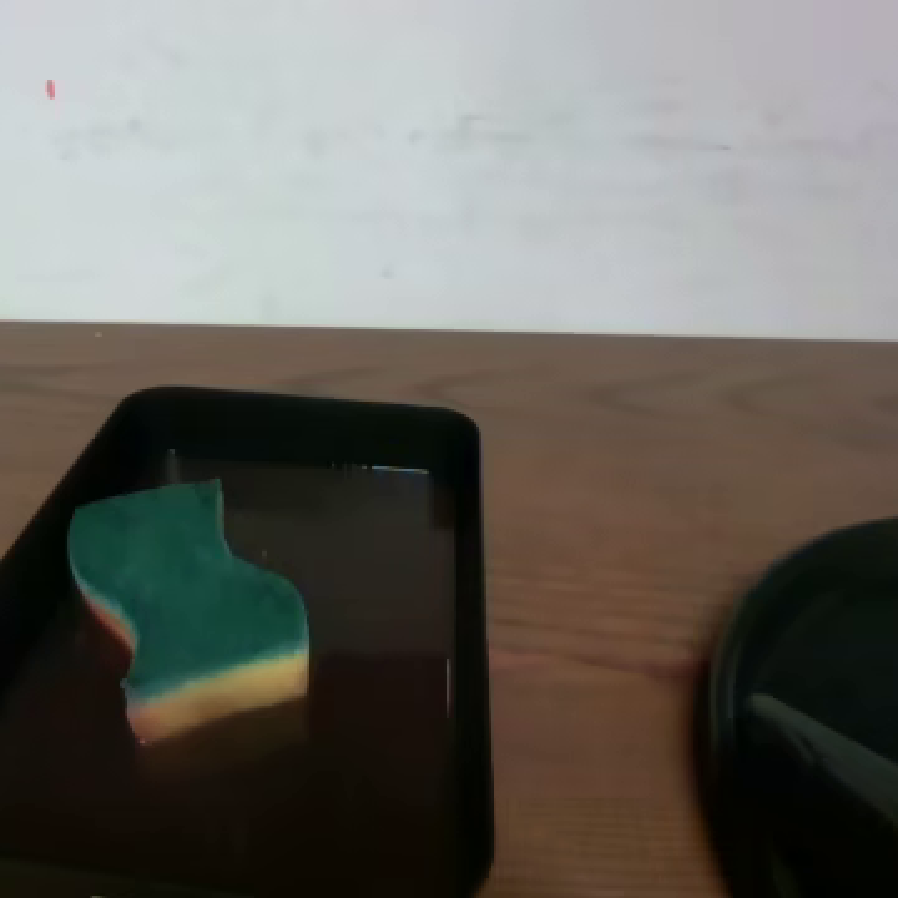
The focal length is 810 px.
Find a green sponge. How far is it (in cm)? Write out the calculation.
Position in the image: (203, 612)
Edge pixels: (112, 625), (279, 576)
Size in pixels = √((279 - 112)² + (625 - 576)²) = 174 px
Real size ≈ 6.6 cm
Depth = focal length × real size / size in pixels = 810 × 6.6 / 174 = 30.7 cm
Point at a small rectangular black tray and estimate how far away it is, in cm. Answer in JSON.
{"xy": [352, 814], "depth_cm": 26.5}
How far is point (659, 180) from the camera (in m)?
0.556
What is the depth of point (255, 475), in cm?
43.3
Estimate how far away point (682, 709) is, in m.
0.308
